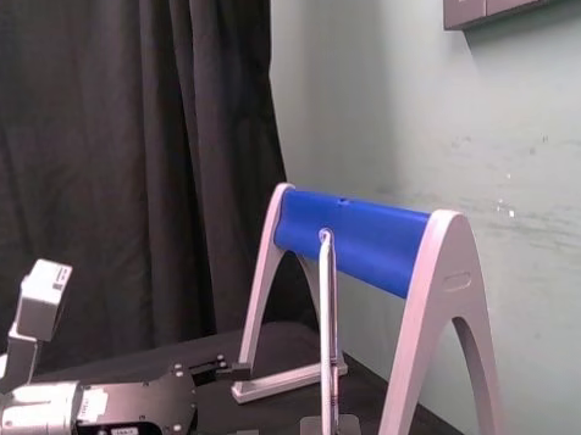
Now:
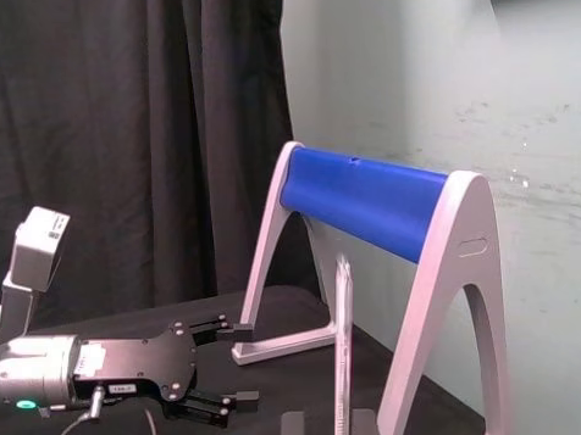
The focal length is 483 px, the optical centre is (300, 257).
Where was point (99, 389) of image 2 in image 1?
[102, 433]
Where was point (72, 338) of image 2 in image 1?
[75, 384]
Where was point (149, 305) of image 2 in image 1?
[149, 345]
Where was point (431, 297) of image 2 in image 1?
[420, 332]
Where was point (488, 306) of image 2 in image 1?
[477, 337]
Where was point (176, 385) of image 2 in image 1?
[177, 427]
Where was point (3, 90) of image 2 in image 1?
[3, 141]
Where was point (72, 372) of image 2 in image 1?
[75, 417]
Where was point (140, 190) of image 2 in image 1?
[138, 232]
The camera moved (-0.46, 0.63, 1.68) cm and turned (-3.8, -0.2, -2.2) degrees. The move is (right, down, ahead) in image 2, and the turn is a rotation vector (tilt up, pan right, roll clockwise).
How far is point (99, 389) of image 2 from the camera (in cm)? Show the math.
Match in image 1: (102, 433)
Lens distortion: small
Corrected for the turn = (102, 433) rotated by (3.8, 0.2, 2.2) degrees = (102, 390)
Shift in x = 102 - 99 = 3 px, too small to triangulate
Depth by eye ≈ 38.2 cm
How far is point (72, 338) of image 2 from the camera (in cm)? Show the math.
Match in image 1: (75, 384)
Lens distortion: small
Corrected for the turn = (75, 384) rotated by (3.8, 0.2, 2.2) degrees = (76, 342)
Shift in x = 76 - 72 = 4 px, too small to triangulate
Depth by eye ≈ 39.8 cm
